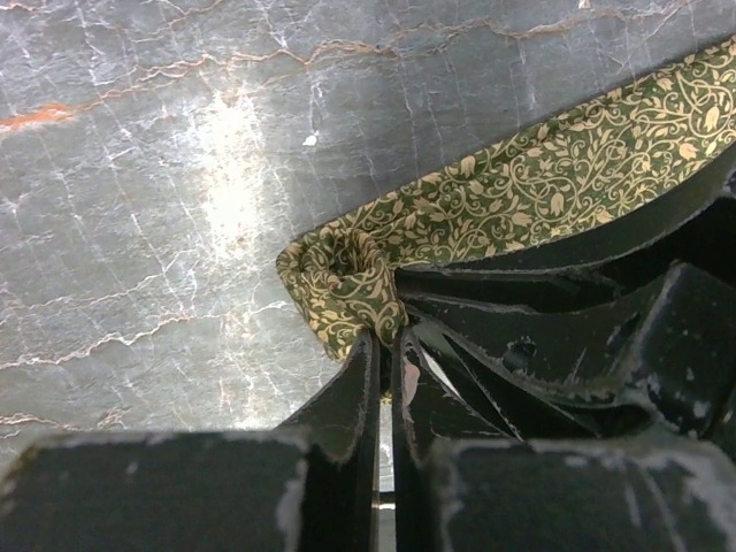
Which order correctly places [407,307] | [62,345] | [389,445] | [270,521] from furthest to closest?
[62,345] > [407,307] > [389,445] > [270,521]

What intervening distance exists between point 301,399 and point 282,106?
11.9 centimetres

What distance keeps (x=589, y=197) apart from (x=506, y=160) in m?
0.04

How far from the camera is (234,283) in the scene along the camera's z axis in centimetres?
19.5

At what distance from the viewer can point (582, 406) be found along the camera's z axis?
0.247ft

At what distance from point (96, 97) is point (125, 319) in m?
0.08

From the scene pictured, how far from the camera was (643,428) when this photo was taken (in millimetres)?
64

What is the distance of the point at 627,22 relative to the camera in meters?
0.17

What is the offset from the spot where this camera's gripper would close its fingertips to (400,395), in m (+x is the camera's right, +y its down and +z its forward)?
(0.000, 0.003, -0.056)

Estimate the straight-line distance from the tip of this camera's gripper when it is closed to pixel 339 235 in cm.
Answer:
4.6

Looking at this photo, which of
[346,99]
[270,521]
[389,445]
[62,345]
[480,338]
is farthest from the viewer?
[62,345]

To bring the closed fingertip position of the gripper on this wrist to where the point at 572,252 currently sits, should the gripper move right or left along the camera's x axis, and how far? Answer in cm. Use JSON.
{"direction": "right", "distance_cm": 4.3}

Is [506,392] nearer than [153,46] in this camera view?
Yes

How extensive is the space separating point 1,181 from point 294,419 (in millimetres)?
159

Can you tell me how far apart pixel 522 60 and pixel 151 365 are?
7.26 inches

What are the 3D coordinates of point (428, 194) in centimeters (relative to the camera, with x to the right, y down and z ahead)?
(2.3, -3.0, 18.3)

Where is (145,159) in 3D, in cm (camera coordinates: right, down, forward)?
(-7.8, -4.1, 17.8)

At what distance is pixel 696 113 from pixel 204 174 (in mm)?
182

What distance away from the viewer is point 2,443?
214 mm

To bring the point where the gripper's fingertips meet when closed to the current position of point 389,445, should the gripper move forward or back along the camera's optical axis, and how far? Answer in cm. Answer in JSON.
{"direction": "back", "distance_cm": 5.5}

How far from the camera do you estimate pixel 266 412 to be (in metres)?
0.22

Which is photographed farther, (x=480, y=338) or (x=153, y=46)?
(x=153, y=46)

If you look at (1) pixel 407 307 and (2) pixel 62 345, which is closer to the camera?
(1) pixel 407 307

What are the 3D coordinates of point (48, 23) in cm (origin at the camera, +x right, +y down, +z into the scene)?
(-10.1, -8.0, 16.2)

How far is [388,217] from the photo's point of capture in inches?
7.29

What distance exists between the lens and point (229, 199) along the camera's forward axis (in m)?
0.18

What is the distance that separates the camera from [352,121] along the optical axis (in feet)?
0.58
